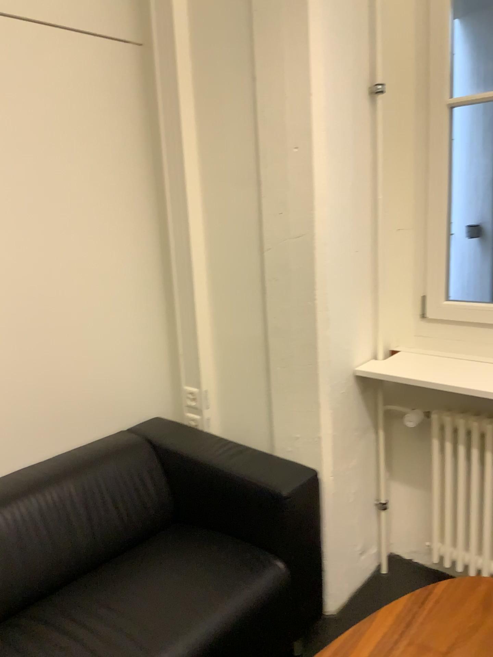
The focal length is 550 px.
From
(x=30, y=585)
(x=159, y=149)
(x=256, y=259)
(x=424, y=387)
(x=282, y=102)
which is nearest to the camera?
(x=30, y=585)

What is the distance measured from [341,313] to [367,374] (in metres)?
0.28

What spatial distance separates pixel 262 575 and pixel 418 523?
3.00 feet

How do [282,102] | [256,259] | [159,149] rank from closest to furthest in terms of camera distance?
[282,102]
[256,259]
[159,149]

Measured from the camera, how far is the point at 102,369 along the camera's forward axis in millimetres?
2141

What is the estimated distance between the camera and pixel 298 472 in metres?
1.78

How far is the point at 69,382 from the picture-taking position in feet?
6.68

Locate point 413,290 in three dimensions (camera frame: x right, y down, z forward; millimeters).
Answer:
(669, -125, 2184)

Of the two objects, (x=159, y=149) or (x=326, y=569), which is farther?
(x=159, y=149)

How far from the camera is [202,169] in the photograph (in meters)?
2.06

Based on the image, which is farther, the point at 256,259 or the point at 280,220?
the point at 256,259

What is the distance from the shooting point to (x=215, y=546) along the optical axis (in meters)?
1.88

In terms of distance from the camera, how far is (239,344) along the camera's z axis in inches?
84.6

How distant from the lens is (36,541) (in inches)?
65.7

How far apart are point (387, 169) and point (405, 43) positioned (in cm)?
45

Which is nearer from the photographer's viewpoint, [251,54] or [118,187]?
[251,54]

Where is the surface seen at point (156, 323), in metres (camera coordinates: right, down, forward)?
(-0.37, 0.01, 2.31)

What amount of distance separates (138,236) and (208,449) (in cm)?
89

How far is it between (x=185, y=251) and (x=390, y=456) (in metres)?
1.15

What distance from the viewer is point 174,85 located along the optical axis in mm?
2004

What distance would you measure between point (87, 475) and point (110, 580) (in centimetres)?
35

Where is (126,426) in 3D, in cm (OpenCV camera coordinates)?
(-49, 43, 224)

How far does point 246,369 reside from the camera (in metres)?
2.15
